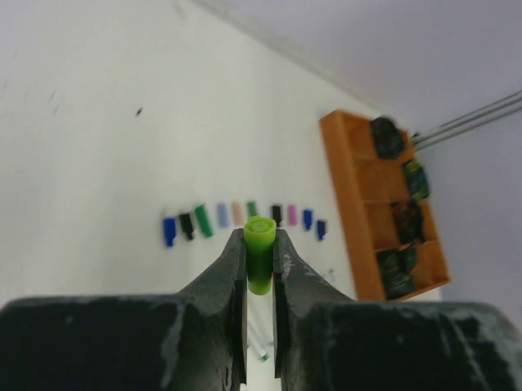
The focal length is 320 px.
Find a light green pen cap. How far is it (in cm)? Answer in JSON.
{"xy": [259, 228], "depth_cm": 12.6}
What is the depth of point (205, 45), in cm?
47.7
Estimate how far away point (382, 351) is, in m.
0.031
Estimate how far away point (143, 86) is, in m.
0.394
